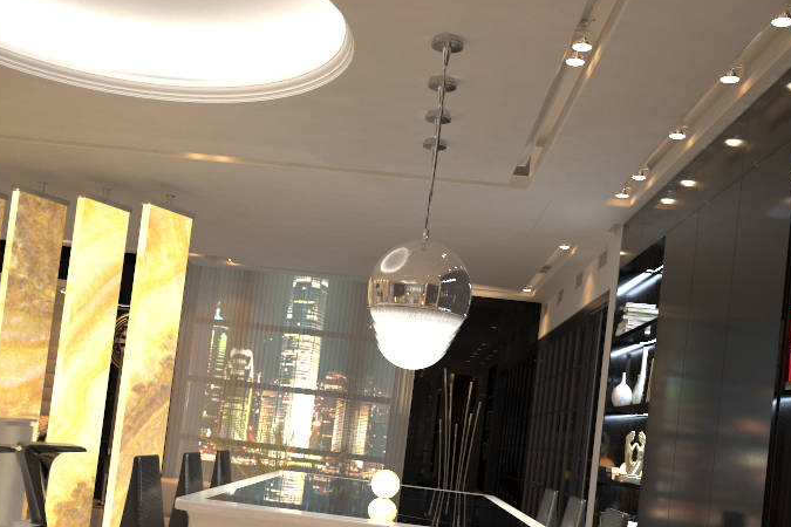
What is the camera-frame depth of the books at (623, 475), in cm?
662.6
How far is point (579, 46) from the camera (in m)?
4.191
